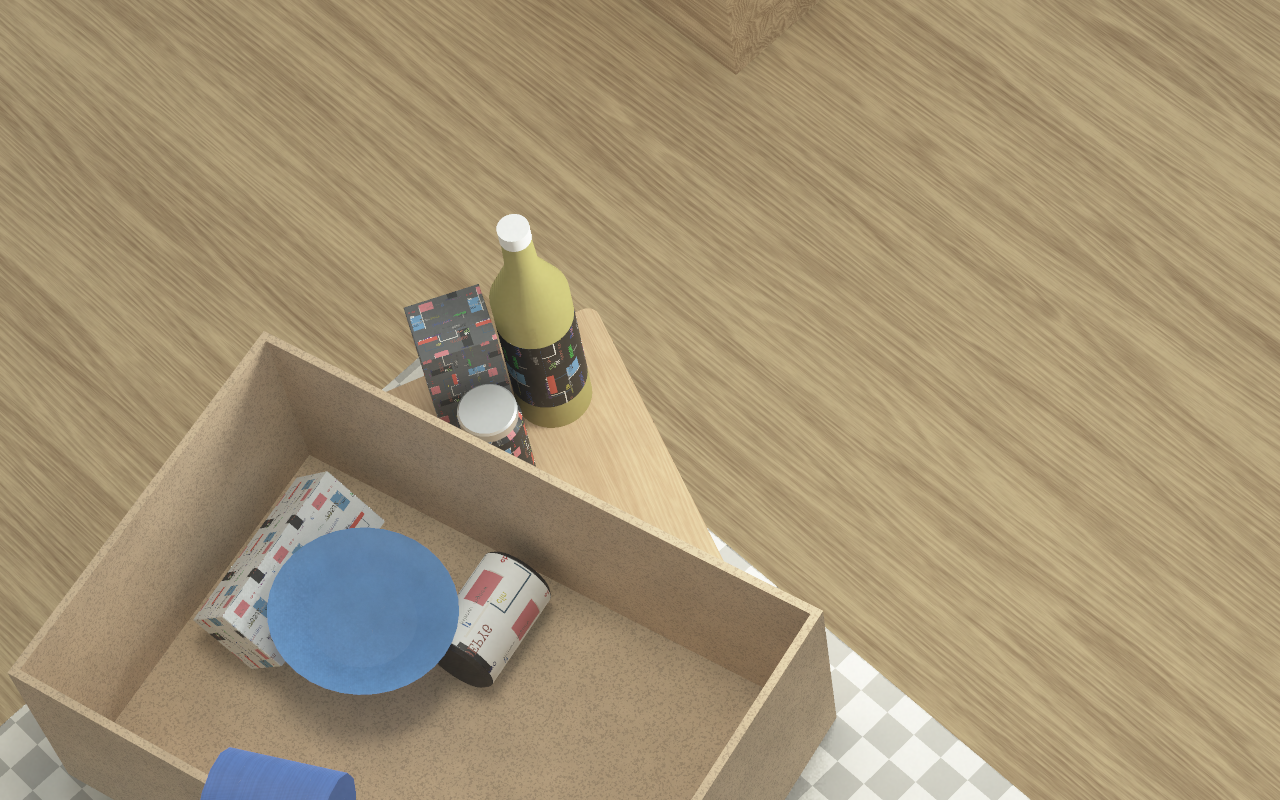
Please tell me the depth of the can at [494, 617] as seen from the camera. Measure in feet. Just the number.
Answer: 10.4
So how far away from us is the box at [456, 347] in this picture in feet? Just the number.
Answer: 10.5
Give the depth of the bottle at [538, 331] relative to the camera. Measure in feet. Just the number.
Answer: 10.5
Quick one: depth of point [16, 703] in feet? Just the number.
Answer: 13.4
